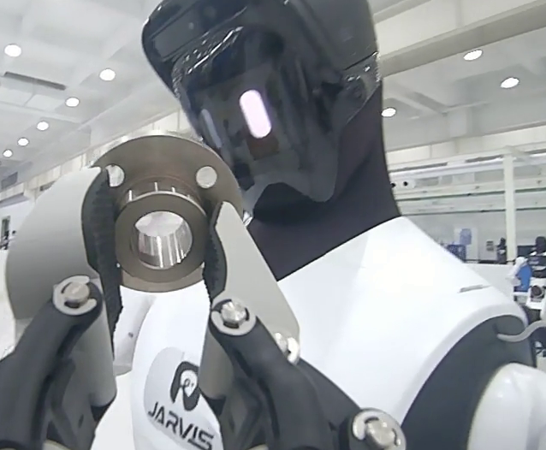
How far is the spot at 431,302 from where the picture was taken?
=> about 0.29m
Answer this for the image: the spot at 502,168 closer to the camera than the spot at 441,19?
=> no
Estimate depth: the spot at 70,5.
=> about 5.65m
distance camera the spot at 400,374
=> about 0.26m
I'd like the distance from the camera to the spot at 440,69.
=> about 7.63m
